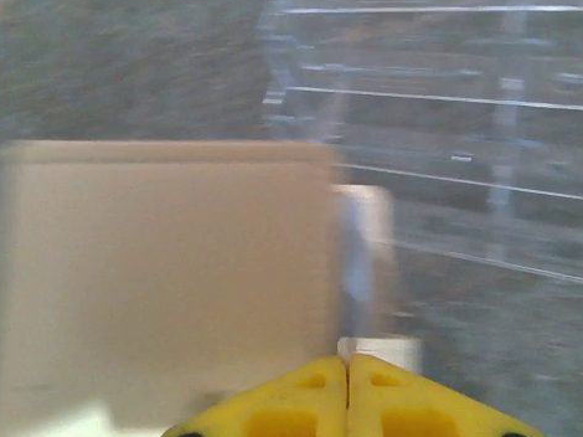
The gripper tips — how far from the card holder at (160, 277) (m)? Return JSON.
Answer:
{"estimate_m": 0.041}
